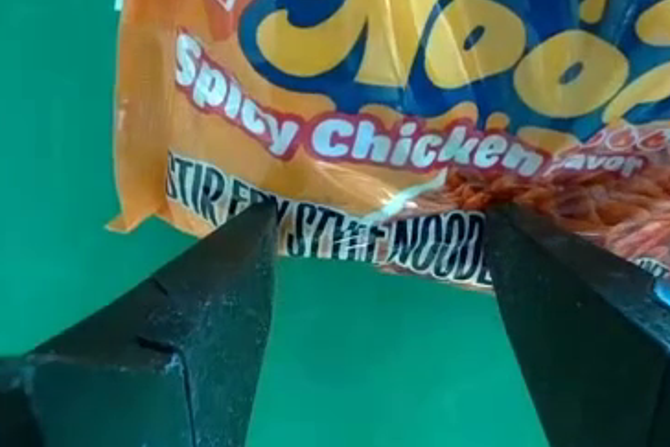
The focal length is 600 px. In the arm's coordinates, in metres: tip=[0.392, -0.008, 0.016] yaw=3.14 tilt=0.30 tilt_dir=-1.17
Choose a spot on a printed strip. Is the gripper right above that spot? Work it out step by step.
Printed strip: at (370, 190)
Going straight down, the gripper lands at: (396, 239)
Error right in the image: about -0.003 m
Error up in the image: about 0.012 m
Image right, in the arm's axes = (cos(yaw), sin(yaw)) = (cos(3.14), sin(3.14)) = (-1.000, 0.002)
Image up, in the arm's axes = (-sin(yaw), cos(yaw)) = (-0.002, -1.000)
Move = error right * image right + error up * image up = -0.003 * (-1.000, 0.002) + 0.012 * (-0.002, -1.000) = (0.003, -0.012) m
Goal = tip + move = (0.392, -0.008) + (0.003, -0.012) = (0.395, -0.020) m
Length of the move = sqrt(0.003^2 + (-0.012)^2) = 0.012 m
Lined up (within 0.02 m)? 0.012 < 0.02, so yes
